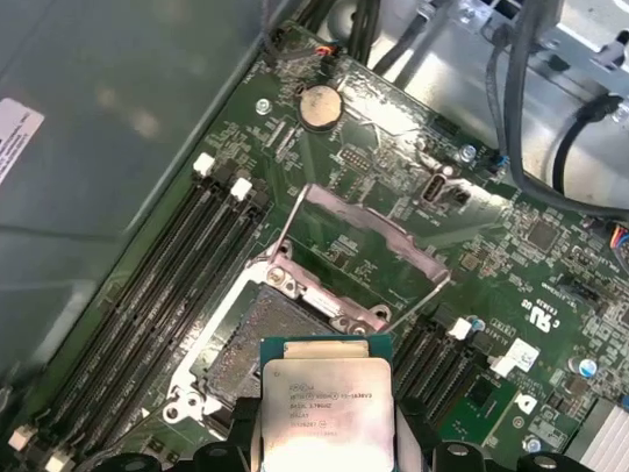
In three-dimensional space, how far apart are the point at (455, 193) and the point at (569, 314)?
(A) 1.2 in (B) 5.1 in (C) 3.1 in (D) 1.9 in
C
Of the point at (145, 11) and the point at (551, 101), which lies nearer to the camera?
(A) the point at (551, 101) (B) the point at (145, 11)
B
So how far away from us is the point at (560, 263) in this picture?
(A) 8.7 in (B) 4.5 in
A
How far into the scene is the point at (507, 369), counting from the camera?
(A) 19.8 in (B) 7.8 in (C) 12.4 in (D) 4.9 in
B
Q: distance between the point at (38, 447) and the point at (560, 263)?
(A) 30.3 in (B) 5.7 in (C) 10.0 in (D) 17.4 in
C
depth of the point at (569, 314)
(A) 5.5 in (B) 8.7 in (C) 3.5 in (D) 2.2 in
B
